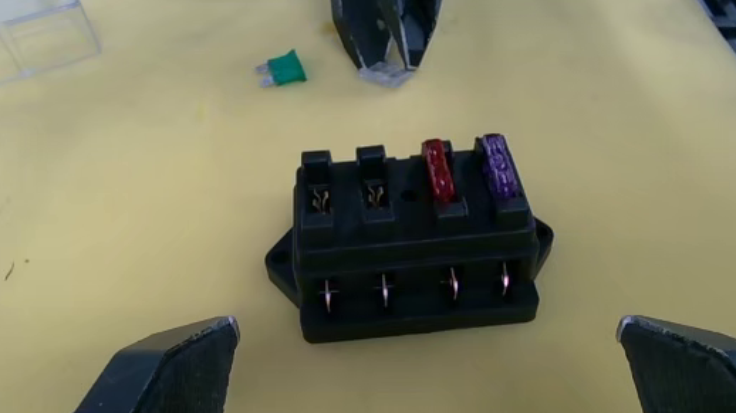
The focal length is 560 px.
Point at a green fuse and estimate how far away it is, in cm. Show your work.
Location: (283, 71)
Edge pixels: (262, 80), (300, 64)
Apparent span = √((300 − 262)² + (80 − 64)²) = 41 px
Physical span ≈ 1.7 cm
Depth = focal length × physical span / apparent span = 560 × 1.7 / 41 = 23.2 cm
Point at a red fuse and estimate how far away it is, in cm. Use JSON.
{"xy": [435, 153], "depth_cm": 14.1}
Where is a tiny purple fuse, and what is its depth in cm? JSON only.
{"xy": [500, 178], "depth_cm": 13.6}
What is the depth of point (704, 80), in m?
0.218
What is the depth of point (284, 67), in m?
0.219
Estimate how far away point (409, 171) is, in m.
0.150
